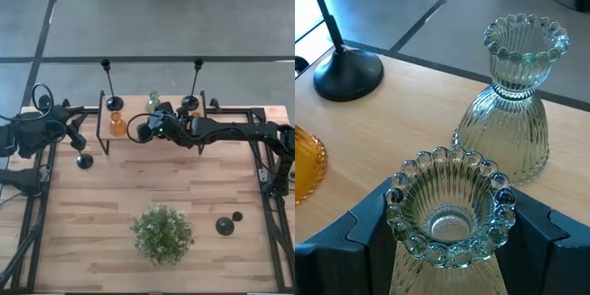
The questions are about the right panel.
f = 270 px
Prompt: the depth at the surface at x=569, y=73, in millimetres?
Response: 1686 millimetres.

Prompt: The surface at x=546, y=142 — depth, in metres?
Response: 0.19 metres.

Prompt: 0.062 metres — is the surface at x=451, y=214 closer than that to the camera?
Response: No.

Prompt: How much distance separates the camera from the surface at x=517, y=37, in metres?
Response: 0.14 metres.

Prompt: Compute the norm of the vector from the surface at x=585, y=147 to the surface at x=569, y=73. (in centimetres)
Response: 169 centimetres.

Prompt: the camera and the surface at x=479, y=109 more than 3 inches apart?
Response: Yes.

